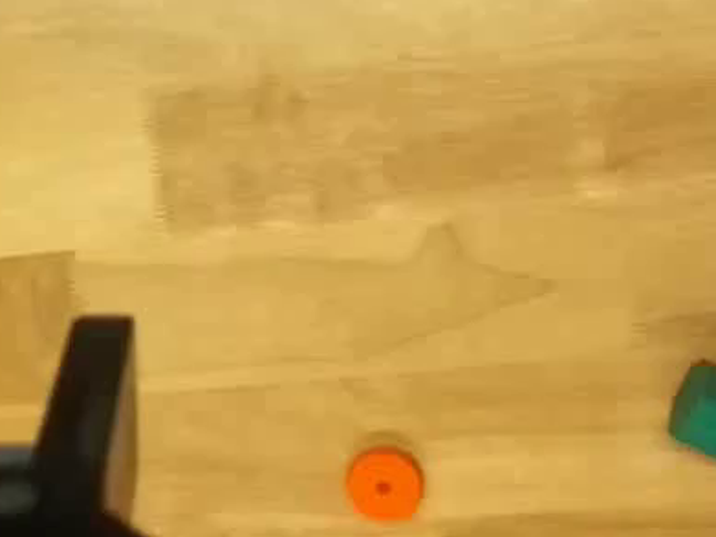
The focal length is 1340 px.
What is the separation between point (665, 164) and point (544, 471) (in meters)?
0.160

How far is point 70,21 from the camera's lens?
0.638m

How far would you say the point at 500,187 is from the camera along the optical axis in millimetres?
642

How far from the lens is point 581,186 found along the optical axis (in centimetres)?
64.0

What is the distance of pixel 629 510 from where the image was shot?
671 mm

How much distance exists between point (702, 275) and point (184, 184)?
0.817 feet

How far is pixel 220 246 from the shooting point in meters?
0.657

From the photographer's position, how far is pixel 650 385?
657 mm

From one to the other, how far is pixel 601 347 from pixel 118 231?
24.0cm

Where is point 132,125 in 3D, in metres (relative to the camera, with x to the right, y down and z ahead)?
(-0.111, -0.070, 0.647)

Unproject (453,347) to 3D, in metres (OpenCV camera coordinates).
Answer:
(0.045, 0.038, 0.659)

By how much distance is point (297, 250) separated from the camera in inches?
25.75

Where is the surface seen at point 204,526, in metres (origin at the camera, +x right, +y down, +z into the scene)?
(-0.079, 0.132, 0.687)

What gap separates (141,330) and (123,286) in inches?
0.95

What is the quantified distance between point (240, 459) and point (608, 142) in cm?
23.8

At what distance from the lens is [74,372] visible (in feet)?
0.453

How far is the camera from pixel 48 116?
2.129 feet
